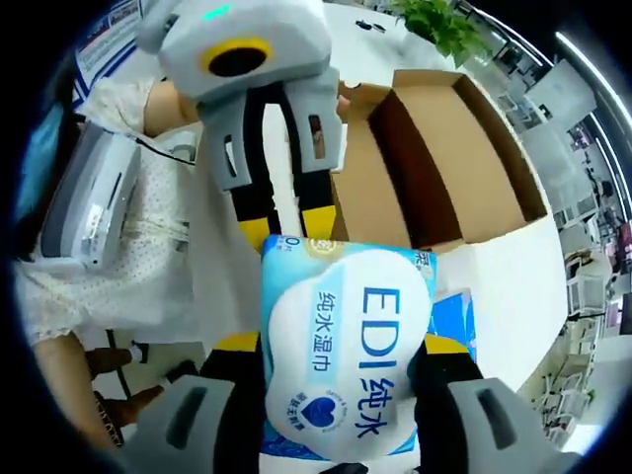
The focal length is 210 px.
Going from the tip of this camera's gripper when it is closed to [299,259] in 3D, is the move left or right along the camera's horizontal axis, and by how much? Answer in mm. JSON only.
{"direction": "left", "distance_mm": 27}

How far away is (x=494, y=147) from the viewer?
0.761ft

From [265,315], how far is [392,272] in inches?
2.40

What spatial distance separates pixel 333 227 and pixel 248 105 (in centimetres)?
17.4

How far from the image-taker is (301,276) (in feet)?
0.302

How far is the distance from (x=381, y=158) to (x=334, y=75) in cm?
26.1

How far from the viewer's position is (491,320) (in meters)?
0.325

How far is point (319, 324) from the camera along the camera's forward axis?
7.8cm

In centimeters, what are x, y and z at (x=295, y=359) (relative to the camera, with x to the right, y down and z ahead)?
(-1.5, 4.7, 7.2)

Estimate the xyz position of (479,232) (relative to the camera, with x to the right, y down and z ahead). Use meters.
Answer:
(0.190, -0.011, 0.221)

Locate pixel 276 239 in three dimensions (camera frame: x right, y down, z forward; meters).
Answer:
(-0.028, -0.001, 0.101)

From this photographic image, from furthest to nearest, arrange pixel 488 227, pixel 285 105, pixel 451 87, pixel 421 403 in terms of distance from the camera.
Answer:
1. pixel 451 87
2. pixel 488 227
3. pixel 285 105
4. pixel 421 403

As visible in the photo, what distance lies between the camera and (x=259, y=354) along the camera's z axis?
0.269ft

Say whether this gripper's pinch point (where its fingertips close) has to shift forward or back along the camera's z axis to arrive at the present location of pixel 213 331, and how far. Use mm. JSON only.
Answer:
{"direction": "forward", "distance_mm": 93}

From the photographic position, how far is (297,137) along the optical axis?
0.111m

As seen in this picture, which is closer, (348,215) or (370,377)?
(370,377)

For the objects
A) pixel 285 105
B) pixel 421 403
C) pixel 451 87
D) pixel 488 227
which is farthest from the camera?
pixel 451 87

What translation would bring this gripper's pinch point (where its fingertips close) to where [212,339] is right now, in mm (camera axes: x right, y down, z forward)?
(-170, 74, 89)

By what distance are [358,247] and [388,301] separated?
0.098 ft

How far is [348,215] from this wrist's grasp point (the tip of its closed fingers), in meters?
0.190

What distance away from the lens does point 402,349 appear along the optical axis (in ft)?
0.252

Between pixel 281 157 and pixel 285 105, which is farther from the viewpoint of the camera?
pixel 281 157

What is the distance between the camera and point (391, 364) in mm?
74

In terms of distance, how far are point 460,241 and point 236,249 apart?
0.288 m

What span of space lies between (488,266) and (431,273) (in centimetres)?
38.1

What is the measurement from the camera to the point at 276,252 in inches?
3.86

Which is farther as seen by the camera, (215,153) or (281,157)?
(281,157)
